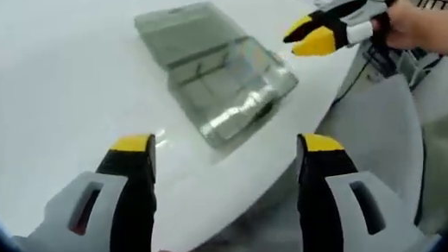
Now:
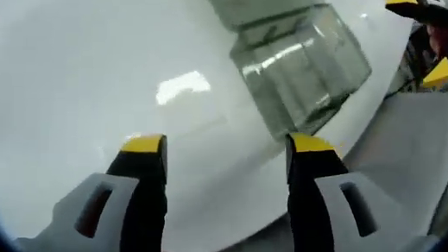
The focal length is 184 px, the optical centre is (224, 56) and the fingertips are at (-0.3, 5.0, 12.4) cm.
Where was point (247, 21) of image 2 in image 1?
[172, 60]
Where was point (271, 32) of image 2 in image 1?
[199, 68]
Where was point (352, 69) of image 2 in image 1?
[278, 84]
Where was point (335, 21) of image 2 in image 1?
[259, 49]
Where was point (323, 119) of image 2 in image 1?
[253, 129]
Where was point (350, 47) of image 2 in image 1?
[274, 66]
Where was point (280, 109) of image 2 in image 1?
[215, 126]
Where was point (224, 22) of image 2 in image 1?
[160, 66]
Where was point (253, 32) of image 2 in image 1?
[182, 69]
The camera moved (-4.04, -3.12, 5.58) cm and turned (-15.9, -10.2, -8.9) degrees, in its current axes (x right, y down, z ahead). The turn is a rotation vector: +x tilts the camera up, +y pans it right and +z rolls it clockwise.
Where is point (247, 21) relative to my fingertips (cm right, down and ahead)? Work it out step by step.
In image 1: (172, 60)
Lens distortion: too large to triangulate
Depth ~ 18.5 cm
Right of the camera ~ 2.4 cm
Down from the camera ~ -3.7 cm
Offset = (right, down, depth) - fingertips = (2.4, -3.7, 18.5) - (-0.3, 5.0, 12.4) = (2.7, -8.7, 6.1) cm
Between the fingers? no
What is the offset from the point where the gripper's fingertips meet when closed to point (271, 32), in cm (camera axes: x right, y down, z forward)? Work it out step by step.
In image 1: (199, 68)
Lens distortion: small
Without the rotation = (199, 68) rotated by (15.9, 10.2, 8.9) degrees = (234, 15)
Disparity in x = 234 - 271 = -37 px
Pixels from centre = 234 - 224 = 10 px
Depth = (focal length * move right - pixels from centre * move ahead) / disparity = (184 * (-4.04) - 10 * 5.58) / (-37) = (-743.36 - 55.8) / (-37) = -799.16 / (-37) = 21.6 cm
Right of the camera ~ 5.7 cm
Down from the camera ~ -3.0 cm
Offset = (right, down, depth) - fingertips = (5.7, -3.0, 21.6) - (-0.3, 5.0, 12.4) = (6.0, -8.0, 9.2) cm
Between the fingers? no
